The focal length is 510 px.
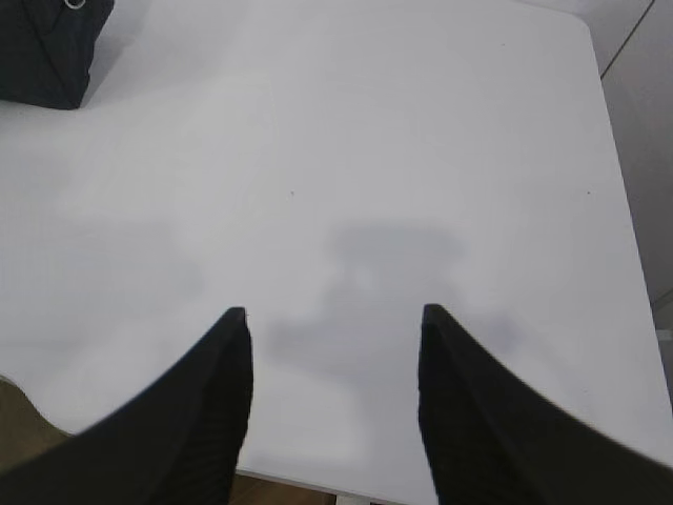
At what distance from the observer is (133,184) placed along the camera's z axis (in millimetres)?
416

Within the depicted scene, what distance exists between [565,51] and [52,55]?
0.531 metres

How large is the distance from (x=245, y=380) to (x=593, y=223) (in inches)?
17.08

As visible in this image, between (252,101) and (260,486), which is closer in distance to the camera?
(260,486)

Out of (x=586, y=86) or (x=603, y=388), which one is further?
(x=586, y=86)

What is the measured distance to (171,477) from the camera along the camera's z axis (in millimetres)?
65

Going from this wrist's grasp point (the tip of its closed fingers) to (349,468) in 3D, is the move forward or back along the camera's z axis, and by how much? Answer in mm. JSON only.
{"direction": "forward", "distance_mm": 202}

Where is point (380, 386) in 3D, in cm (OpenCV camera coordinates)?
(2.8, 10.5, 35.4)

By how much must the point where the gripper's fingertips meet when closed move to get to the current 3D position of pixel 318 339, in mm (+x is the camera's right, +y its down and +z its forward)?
(-14, 50, 245)

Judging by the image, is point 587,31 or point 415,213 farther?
point 587,31

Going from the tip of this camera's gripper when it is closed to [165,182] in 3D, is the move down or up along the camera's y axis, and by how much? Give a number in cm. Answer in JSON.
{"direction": "up", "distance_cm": 6.7}

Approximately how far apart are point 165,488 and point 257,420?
284 mm

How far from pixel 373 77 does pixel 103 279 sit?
1.064 ft

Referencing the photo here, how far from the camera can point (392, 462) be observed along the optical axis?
32.9 centimetres

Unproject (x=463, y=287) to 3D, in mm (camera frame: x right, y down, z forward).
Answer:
(98, 43, 407)

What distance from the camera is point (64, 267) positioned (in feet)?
1.210

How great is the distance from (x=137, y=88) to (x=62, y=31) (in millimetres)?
84

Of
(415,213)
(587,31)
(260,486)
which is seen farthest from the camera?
(587,31)

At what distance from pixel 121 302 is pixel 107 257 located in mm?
39

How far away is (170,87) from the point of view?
482mm

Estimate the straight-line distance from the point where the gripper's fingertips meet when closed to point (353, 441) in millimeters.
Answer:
237

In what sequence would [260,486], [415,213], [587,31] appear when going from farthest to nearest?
[587,31], [415,213], [260,486]

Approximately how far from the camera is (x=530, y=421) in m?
0.074

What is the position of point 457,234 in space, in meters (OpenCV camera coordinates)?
(0.100, 0.000, 0.436)

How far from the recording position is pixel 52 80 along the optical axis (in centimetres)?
42.0

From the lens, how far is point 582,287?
42.5 cm

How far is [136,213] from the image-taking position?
40.2 centimetres
